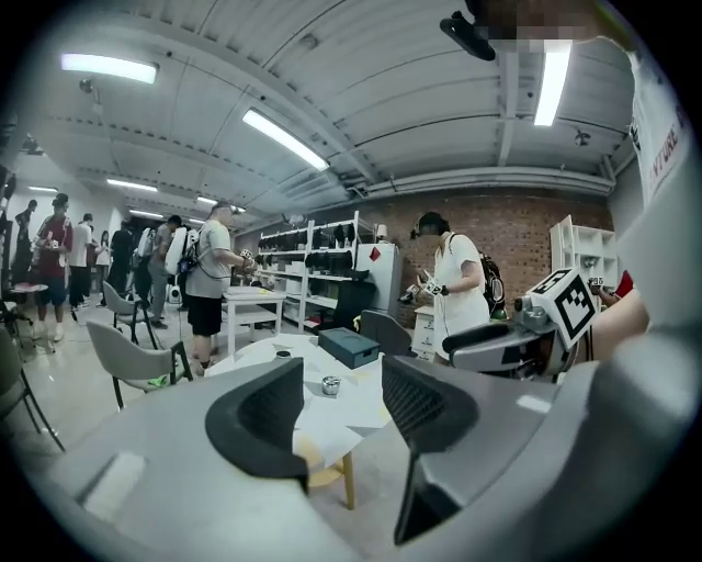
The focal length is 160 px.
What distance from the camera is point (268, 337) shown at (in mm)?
2311

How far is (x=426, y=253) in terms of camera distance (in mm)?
2352

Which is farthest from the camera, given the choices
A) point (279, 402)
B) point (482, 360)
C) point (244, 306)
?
point (244, 306)

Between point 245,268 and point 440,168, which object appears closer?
point 245,268

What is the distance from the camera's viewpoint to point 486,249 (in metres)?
1.856

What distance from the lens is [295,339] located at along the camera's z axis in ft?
2.492

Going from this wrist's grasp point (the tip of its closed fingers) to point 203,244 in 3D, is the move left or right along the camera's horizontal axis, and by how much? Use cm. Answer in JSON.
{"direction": "left", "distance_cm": 118.7}

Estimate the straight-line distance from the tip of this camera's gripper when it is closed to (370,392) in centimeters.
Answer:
43.9

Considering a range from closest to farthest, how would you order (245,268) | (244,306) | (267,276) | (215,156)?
1. (245,268)
2. (244,306)
3. (215,156)
4. (267,276)

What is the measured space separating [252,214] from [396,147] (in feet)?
13.953

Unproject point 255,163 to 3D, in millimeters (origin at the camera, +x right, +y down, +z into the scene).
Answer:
(-1620, -2024, 2353)

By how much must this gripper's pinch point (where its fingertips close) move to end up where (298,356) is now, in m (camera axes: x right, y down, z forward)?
(-0.198, 0.260, 0.496)

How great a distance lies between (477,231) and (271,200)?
4.340 meters

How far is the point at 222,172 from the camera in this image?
2419 millimetres

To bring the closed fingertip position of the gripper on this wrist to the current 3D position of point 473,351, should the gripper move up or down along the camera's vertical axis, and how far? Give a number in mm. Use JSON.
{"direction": "down", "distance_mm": 23}

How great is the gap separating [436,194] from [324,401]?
2909mm

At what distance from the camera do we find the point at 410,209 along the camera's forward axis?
2511 mm

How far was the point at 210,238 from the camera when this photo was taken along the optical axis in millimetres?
1107

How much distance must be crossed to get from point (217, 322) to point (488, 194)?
145.03 inches

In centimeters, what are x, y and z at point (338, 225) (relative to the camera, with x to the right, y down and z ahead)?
(-13.0, -79.2, 244.9)

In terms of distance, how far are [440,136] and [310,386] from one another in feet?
8.974

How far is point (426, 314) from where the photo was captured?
180.2 cm

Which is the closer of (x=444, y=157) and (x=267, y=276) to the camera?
(x=444, y=157)

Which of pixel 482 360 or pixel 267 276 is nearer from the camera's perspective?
pixel 482 360

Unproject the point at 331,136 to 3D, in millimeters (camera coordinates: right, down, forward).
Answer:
(-182, -1706, 1639)

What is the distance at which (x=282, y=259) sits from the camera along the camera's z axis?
3.494 m

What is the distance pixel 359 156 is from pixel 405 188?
85.1 centimetres
